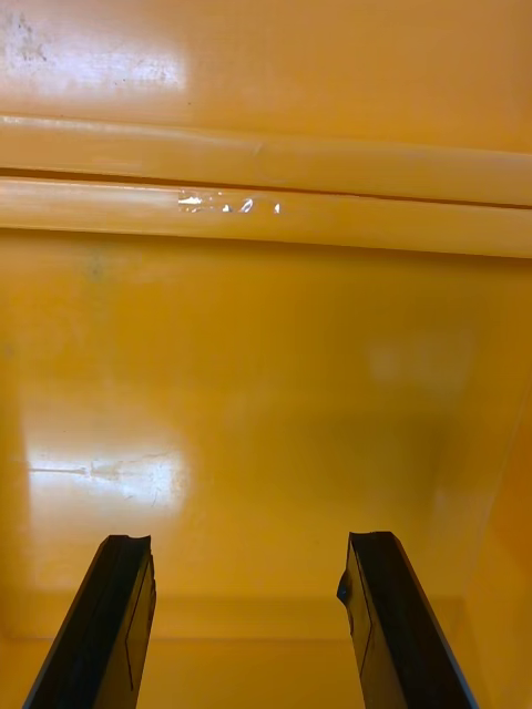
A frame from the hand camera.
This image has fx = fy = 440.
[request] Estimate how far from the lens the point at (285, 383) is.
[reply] Somewhere near 8.9 inches.
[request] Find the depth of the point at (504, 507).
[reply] Roughly 9.8 inches from the viewpoint.
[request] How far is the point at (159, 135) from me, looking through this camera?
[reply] It's about 5.0 inches away.
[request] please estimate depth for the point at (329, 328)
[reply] The camera is 8.5 inches from the point at (329, 328).
